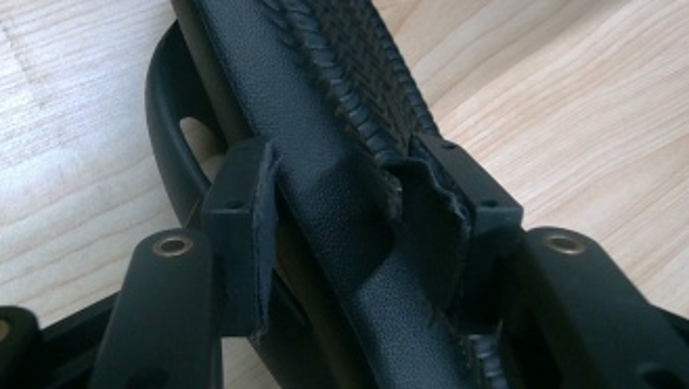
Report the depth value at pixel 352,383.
Around 10.0 centimetres.
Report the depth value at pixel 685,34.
Around 28.2 centimetres.
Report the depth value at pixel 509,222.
Around 8.2 centimetres.
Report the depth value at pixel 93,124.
Around 16.7 centimetres.
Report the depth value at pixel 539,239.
Around 7.9 centimetres.
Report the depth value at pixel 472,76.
Around 22.7 centimetres.
